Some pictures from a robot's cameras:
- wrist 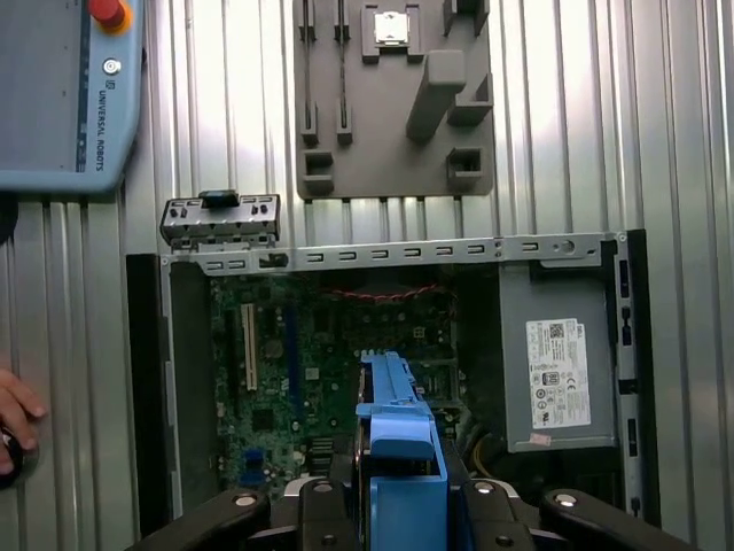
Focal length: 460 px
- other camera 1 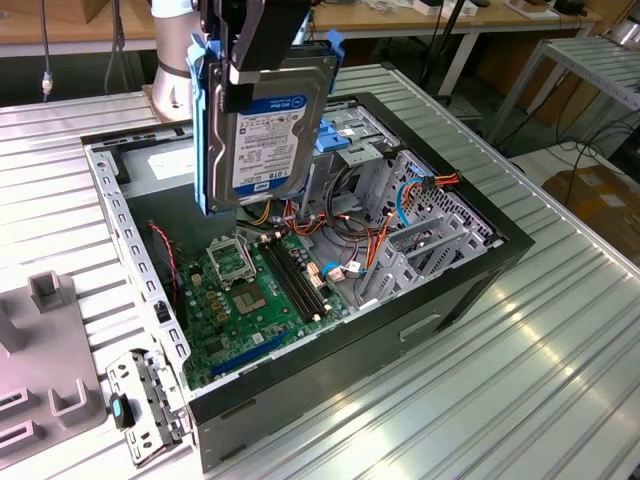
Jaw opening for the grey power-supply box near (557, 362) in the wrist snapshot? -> It measures about 78 millimeters.
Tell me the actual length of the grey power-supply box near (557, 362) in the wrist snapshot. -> That's around 121 millimeters.
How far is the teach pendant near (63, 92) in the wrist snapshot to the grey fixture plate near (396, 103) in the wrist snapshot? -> Straight line: 334 millimeters.
